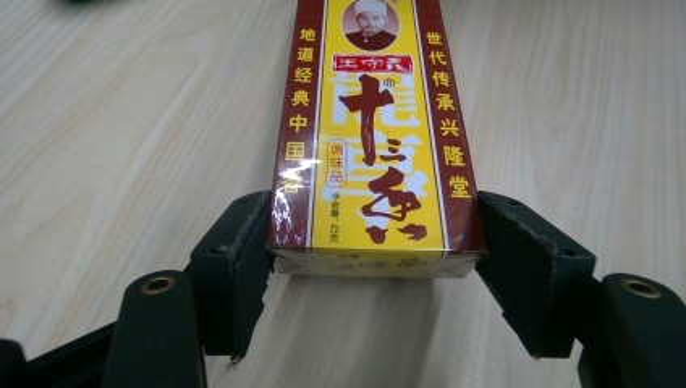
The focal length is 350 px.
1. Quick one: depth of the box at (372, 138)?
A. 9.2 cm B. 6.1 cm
A
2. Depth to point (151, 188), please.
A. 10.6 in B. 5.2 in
B
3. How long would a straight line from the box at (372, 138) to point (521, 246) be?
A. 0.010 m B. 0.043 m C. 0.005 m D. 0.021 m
B
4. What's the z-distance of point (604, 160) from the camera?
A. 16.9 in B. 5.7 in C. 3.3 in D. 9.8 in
B
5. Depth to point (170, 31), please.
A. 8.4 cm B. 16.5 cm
B
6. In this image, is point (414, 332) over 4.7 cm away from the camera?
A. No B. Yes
B
